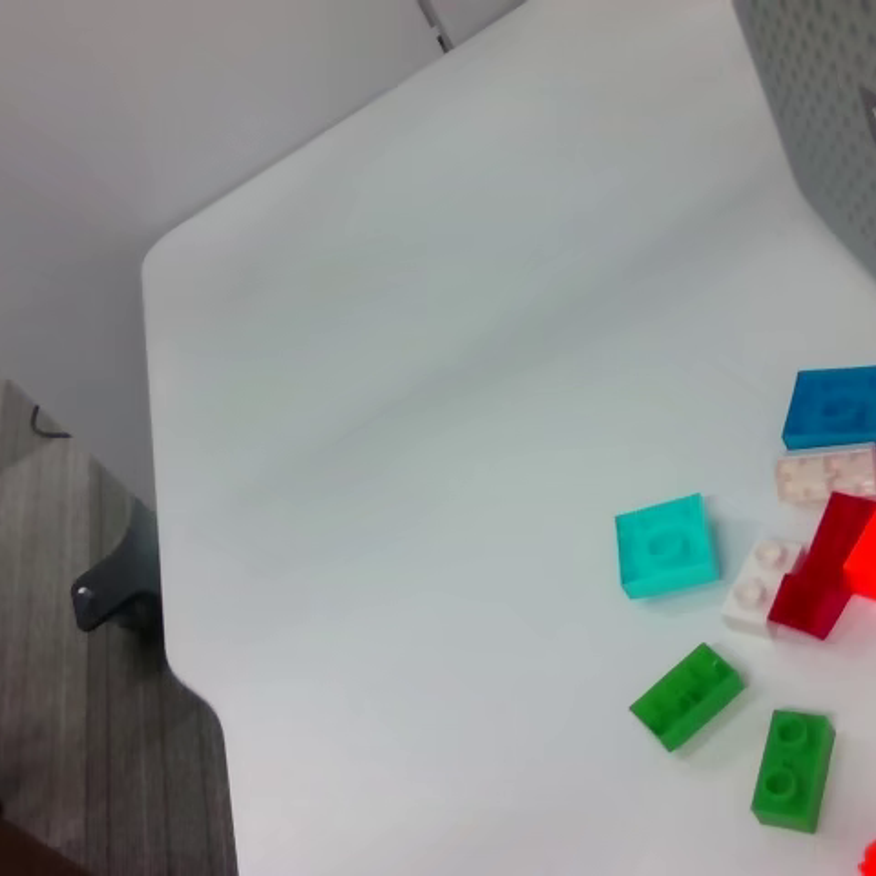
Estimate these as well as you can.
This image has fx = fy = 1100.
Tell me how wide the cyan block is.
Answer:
Roughly 1.3 inches.
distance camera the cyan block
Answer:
Roughly 15.0 inches.
